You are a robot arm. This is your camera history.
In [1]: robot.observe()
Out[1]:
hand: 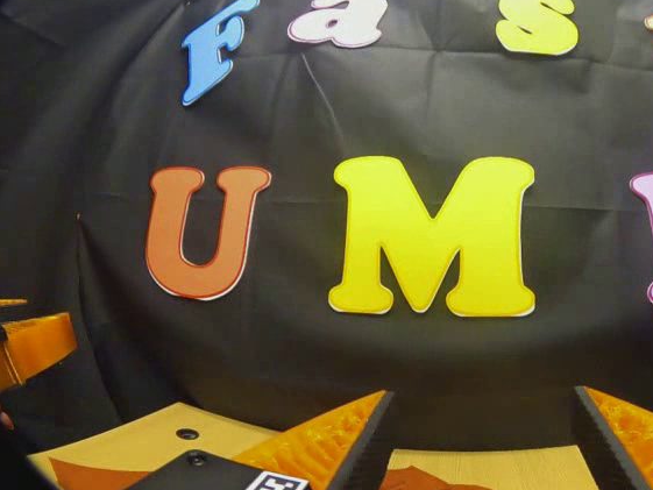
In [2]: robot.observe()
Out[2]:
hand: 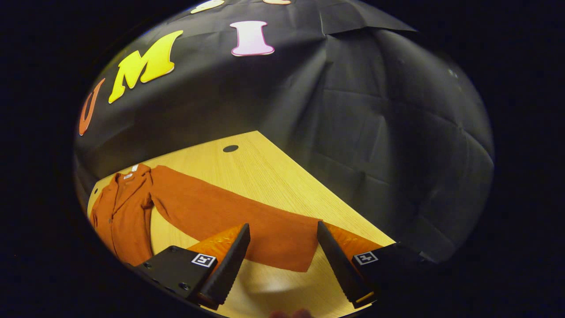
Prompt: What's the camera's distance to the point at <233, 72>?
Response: The point at <233, 72> has a depth from the camera of 0.414 m.

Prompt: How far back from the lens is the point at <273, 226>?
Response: The estimated depth of the point at <273, 226> from the camera is 0.172 m.

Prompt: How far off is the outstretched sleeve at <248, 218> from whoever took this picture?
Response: From where the picture was taken, the outstretched sleeve at <248, 218> is about 0.187 m away.

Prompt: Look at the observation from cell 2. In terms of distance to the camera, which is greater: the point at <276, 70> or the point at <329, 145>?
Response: In terms of distance to the camera, between the point at <276, 70> and the point at <329, 145> the larger belongs to the point at <329, 145>.

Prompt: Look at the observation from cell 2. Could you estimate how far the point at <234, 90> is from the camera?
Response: The point at <234, 90> is at a depth of 0.463 m.

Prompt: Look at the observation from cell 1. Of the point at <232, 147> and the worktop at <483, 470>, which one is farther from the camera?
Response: Of the worktop at <483, 470> and the point at <232, 147>, the one sitting further away is the point at <232, 147>.

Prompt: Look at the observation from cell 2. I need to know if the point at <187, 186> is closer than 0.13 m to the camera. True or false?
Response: False

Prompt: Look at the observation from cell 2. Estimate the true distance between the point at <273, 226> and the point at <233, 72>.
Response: The segment joining the point at <273, 226> and the point at <233, 72> has a length of 0.574 m.

